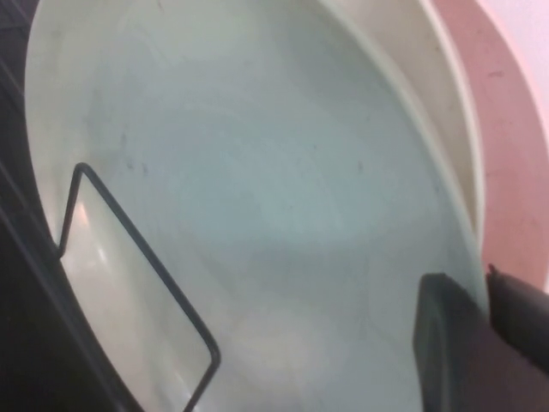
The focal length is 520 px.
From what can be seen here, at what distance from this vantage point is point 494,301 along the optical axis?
0.10 metres

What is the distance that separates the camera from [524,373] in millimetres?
74

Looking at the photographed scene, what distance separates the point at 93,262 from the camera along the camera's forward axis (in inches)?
8.74

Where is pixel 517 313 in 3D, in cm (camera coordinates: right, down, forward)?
(4.5, 1.8, 9.4)

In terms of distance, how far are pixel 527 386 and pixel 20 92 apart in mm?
273

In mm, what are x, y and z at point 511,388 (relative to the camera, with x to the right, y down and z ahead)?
(32, 23, 69)

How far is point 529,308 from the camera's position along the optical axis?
0.311 ft

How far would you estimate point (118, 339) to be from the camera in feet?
0.72

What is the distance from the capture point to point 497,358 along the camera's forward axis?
0.08 metres

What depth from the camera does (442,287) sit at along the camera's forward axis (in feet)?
0.35

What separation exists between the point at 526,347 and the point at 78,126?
0.16 m

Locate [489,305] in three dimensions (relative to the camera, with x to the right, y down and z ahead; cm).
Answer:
(4.1, 1.7, 9.7)

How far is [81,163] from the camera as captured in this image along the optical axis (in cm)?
19.7

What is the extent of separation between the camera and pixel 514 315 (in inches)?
3.69

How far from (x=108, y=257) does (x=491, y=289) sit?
16.3 cm
